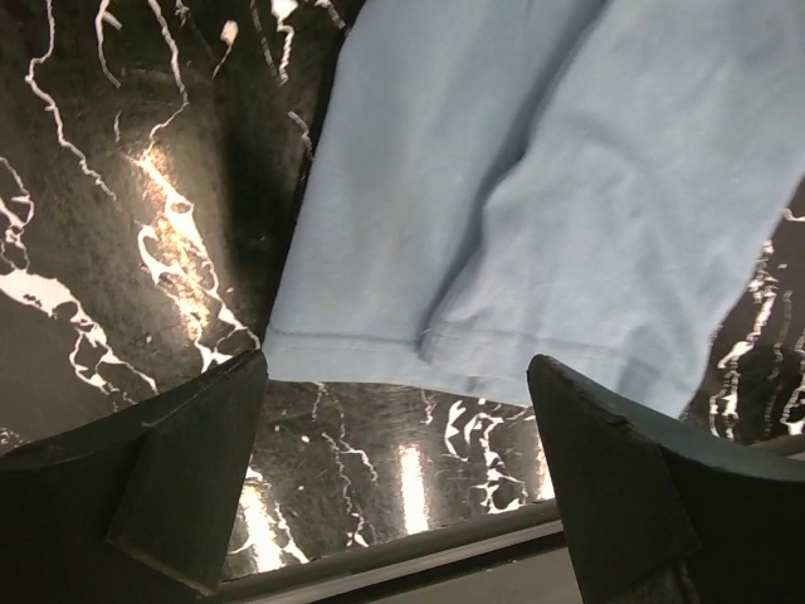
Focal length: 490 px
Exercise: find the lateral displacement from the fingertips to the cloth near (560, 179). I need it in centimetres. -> Probably 6.9 cm right.
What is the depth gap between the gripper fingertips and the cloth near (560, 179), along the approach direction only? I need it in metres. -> 0.099 m more.
